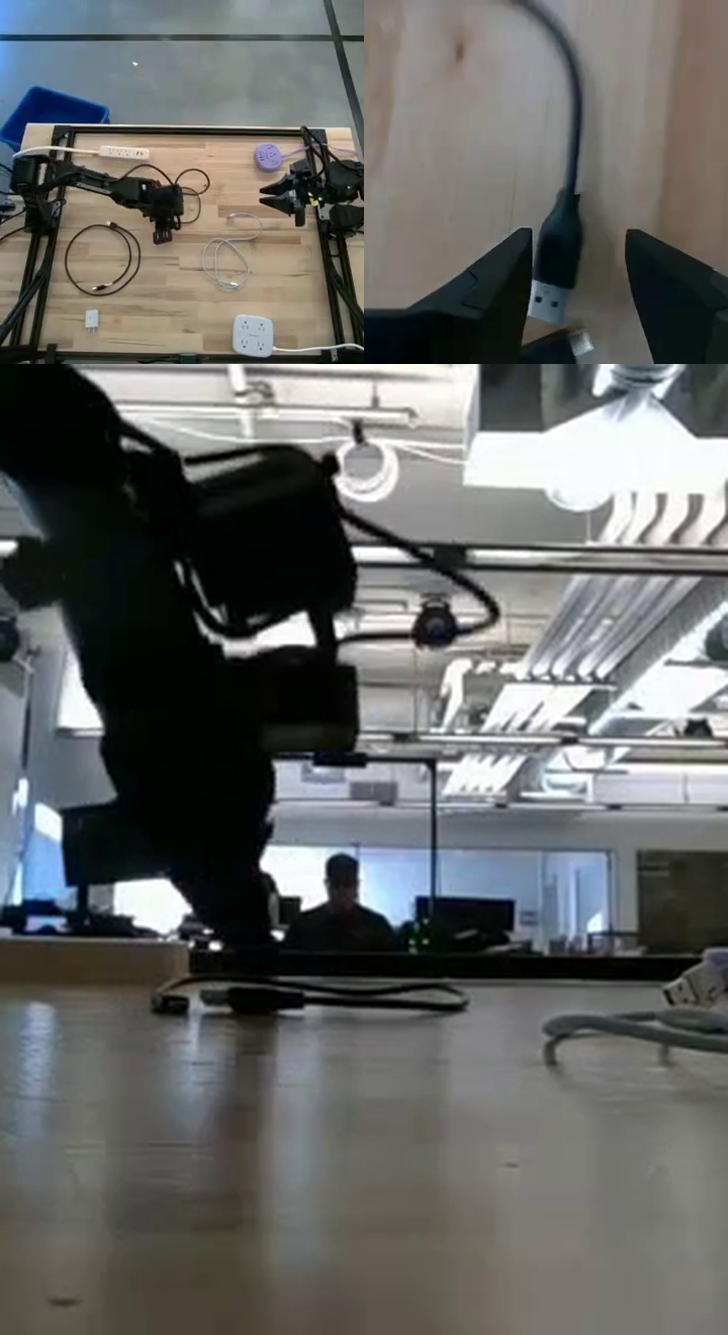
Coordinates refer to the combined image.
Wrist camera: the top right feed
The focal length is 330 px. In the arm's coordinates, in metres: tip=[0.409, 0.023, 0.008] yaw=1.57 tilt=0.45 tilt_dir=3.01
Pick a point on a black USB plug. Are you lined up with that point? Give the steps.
Black USB plug: pixel (557, 265)
Where the gripper would land: (578, 239)
Offset right in the image ~ -0.008 m
Offset up in the image ~ -0.009 m
Image right, in the arm's axes = (cos(yaw), sin(yaw)) = (cos(1.57), sin(1.57)) = (0.001, 1.000)
Image up, in the arm's axes = (-sin(yaw), cos(yaw)) = (-1.000, 0.001)
Move = offset right * image right + offset up * image up = -0.008 * (0.001, 1.000) + (-0.009) * (-1.000, 0.001) = (0.009, -0.008) m
Target = tip + move = (0.409, 0.023) + (0.009, -0.008) = (0.418, 0.015) m
Distance to move = sqrt(0.009**2 + (-0.008)**2) = 0.012 m
Lined up (within 0.02 m)? 0.012 < 0.02, so yes
